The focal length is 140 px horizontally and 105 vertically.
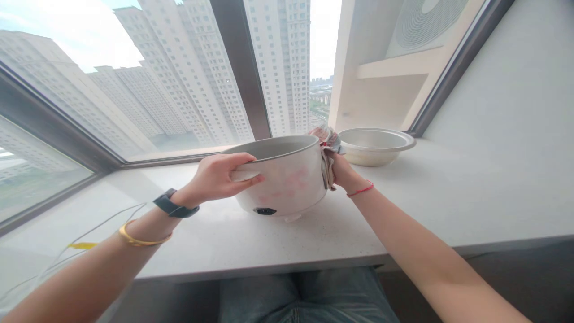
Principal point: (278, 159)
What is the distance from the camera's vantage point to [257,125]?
0.540 meters

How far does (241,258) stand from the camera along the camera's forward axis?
27.9cm

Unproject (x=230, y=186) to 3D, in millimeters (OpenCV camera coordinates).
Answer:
(-66, 49, 192)

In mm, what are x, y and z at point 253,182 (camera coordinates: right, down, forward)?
(-37, 45, 210)

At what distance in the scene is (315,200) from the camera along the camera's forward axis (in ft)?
0.906

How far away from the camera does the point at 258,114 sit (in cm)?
51.6

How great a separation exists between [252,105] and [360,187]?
1.539 feet

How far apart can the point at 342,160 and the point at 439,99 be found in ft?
2.018

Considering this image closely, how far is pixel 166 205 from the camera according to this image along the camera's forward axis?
180mm

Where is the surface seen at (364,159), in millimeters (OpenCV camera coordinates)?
(285, 2, 456)

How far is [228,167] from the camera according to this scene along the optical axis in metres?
0.198

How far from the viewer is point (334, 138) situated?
0.322m

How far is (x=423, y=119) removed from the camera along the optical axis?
59.1 cm

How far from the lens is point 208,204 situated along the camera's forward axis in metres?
0.421
